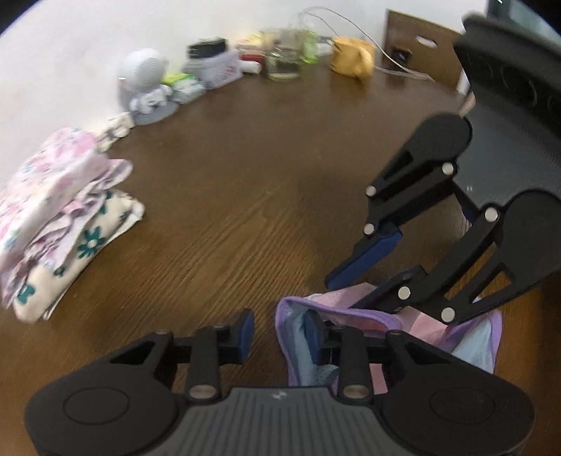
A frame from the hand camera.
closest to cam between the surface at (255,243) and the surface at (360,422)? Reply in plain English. The nearer one is the surface at (360,422).
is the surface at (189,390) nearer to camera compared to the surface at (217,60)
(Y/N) Y
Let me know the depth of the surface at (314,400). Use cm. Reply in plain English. Looks like 5.5 cm.
